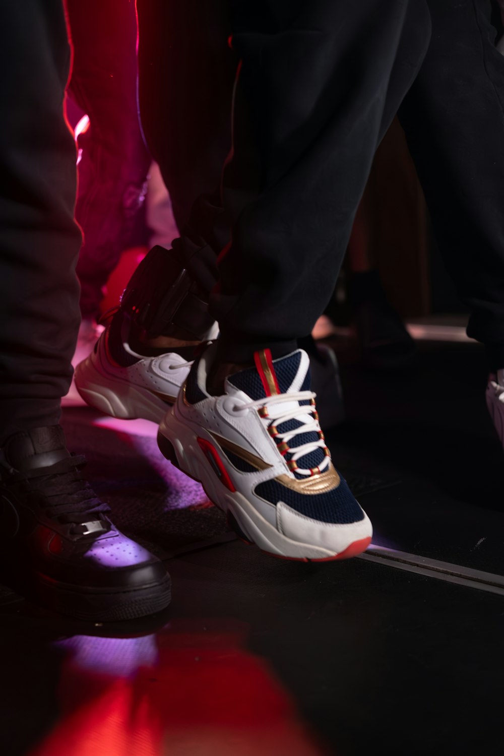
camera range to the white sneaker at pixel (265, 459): 117.9 centimeters
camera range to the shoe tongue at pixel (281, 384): 120.1 centimeters
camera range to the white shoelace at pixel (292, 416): 119.0 centimeters
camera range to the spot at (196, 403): 125.3 centimeters
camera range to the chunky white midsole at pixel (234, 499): 119.4 centimeters
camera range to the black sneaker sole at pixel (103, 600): 109.3 centimeters
